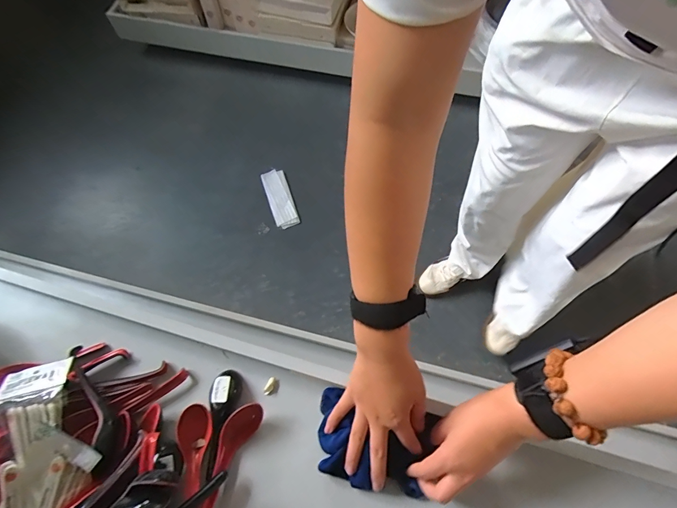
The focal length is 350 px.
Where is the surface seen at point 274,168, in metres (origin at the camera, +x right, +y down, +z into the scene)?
(-0.241, -0.322, 1.332)

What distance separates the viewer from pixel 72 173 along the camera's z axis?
3.960 ft

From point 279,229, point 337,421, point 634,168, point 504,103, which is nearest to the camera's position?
point 337,421

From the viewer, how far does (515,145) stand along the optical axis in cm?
59.5

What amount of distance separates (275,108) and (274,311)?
2.561 ft

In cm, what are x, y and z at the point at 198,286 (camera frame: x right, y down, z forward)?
(-44.4, 10.3, 111.9)

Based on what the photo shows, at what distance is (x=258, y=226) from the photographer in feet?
3.979

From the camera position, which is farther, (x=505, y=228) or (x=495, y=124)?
(x=505, y=228)

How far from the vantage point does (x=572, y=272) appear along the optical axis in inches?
24.70

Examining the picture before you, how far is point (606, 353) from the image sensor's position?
298mm

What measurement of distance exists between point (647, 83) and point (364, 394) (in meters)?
0.513

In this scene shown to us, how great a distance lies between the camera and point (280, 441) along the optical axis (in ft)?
1.487

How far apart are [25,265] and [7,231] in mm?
252

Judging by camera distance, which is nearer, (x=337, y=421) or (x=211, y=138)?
(x=337, y=421)

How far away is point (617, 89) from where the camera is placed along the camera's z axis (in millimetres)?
461

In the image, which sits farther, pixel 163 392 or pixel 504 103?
pixel 504 103

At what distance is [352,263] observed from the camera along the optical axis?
34.2 centimetres

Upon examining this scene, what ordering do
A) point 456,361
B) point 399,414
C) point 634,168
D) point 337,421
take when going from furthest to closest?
point 456,361 > point 634,168 > point 337,421 > point 399,414

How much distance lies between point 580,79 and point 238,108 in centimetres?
116.0

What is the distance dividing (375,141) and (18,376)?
1.711ft

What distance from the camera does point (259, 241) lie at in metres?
1.196

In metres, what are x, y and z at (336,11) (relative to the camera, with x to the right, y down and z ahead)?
(-0.008, -0.807, 1.177)

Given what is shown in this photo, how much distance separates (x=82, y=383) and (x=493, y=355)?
0.980 metres
